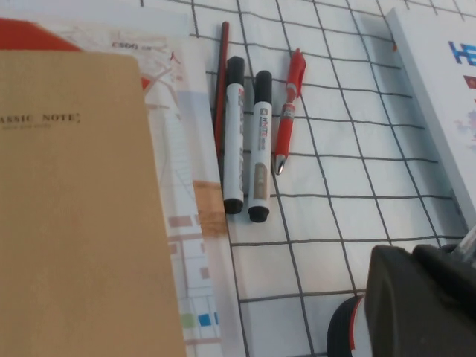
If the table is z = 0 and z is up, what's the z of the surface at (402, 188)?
0mm.
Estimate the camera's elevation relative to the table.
280mm.
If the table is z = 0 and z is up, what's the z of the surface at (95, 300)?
34mm.
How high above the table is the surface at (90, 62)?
39mm.
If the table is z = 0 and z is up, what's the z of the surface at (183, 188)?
24mm.
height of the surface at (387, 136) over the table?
0mm.
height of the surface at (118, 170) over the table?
36mm.
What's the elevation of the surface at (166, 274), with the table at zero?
34mm.
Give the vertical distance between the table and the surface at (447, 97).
29mm.
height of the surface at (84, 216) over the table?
35mm.
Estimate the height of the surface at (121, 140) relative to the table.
37mm.
